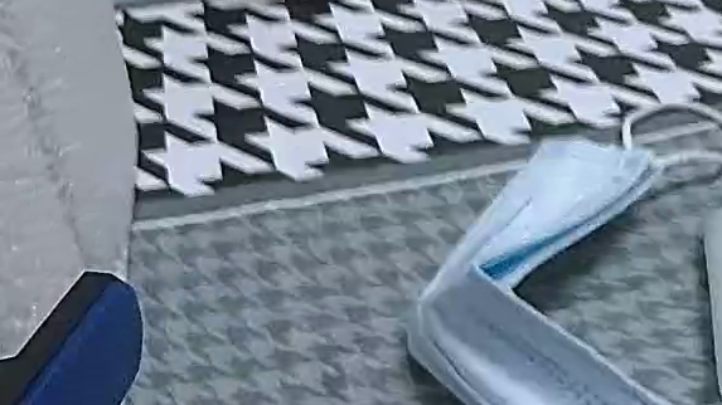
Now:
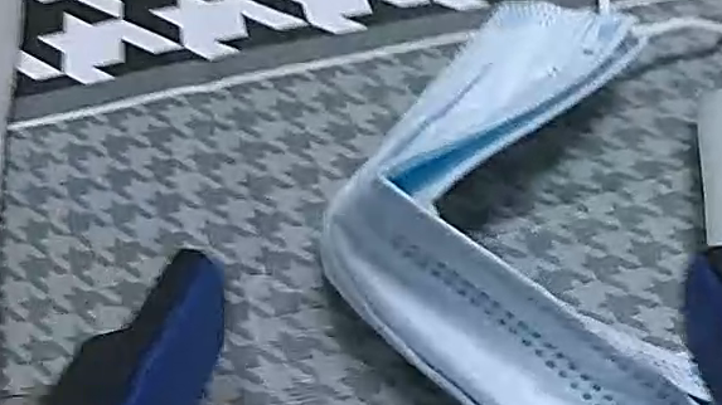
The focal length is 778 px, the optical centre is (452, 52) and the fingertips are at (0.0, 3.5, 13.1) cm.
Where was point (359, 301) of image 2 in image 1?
[446, 370]
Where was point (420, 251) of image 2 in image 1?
[500, 328]
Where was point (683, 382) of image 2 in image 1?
out of view
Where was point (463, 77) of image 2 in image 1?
[516, 199]
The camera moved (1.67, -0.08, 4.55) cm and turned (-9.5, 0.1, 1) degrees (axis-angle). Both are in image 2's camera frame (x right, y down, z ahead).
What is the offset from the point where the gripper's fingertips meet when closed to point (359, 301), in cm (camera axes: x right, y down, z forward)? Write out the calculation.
Match in image 1: (446, 370)
Lens distortion: large, but it mostly cancels out here
With the camera's turn undone = (446, 370) rotated by (9.5, -0.1, -1) degrees = (449, 228)
Shift in x = 449 - 359 = 90 px
Pixels from centre = 449 - 452 = -3 px
Depth = (focal length * move right - pixels from centre * move ahead) / shift = (778 * 1.67 - (-3) * 4.55) / 90 = (1299.26 - (-13.65)) / 90 = 1312.91 / 90 = 14.6 cm
Right of the camera ≈ -1.8 cm
Down from the camera ≈ 4.9 cm
Offset = (right, down, depth) - fingertips = (-1.8, 4.9, 14.6) - (0.0, 3.5, 13.1) = (-1.8, 1.4, 1.5) cm
Between the fingers? maybe
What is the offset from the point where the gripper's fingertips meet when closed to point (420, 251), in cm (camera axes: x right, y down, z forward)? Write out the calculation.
Match in image 1: (500, 328)
Lens distortion: small
With the camera's turn undone = (500, 328) rotated by (9.5, -0.1, -1) degrees = (500, 189)
Shift in x = 500 - 420 = 80 px
Pixels from centre = 500 - 452 = 48 px
Depth = (focal length * move right - pixels from centre * move ahead) / shift = (778 * 1.67 - 48 * 4.55) / 80 = (1299.26 - 218.4) / 80 = 1080.86 / 80 = 13.5 cm
Right of the camera = (x - centre x) * depth / focal length = (420 - 452) * 13.5 / 778 = -0.6 cm
Down from the camera = (y - centre y) * depth / focal length = (251 - 52) * 13.5 / 778 = 3.5 cm
Offset = (right, down, depth) - fingertips = (-0.6, 3.5, 13.5) - (0.0, 3.5, 13.1) = (-0.6, 0.0, 0.4) cm
Between the fingers? yes
